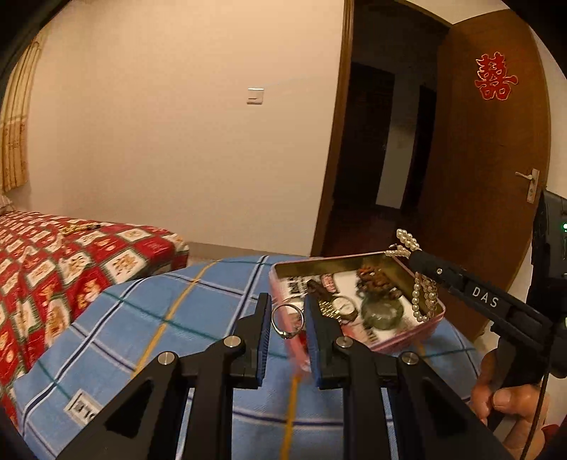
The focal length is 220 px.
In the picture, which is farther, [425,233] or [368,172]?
[368,172]

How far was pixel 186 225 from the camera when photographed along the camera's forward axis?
135.3cm

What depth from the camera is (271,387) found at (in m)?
0.179

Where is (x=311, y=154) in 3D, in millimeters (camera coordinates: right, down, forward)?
(142, -508, 1146)

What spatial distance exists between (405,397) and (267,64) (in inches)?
53.17

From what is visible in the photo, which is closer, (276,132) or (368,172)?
(276,132)

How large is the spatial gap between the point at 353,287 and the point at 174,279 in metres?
0.266

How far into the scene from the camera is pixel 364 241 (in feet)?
6.756

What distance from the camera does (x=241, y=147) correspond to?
1.129 metres

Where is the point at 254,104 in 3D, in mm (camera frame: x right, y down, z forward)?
(-174, -772, 1012)

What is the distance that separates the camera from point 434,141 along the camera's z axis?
1.191 meters

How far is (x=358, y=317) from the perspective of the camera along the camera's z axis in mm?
269

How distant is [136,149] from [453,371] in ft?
5.572

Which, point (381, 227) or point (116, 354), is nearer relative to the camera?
point (116, 354)

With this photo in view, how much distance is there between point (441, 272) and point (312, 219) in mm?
1222

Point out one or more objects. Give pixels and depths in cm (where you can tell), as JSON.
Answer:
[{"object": "pink tin", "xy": [434, 313]}, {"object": "strand", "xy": [424, 294]}, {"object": "thin silver ring", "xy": [288, 321]}, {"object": "blue plaid cloth", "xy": [149, 318], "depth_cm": 21.5}, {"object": "gold watch", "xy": [338, 306], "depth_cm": 27.1}]

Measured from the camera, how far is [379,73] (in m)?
2.040

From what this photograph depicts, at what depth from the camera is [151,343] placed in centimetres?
19.0
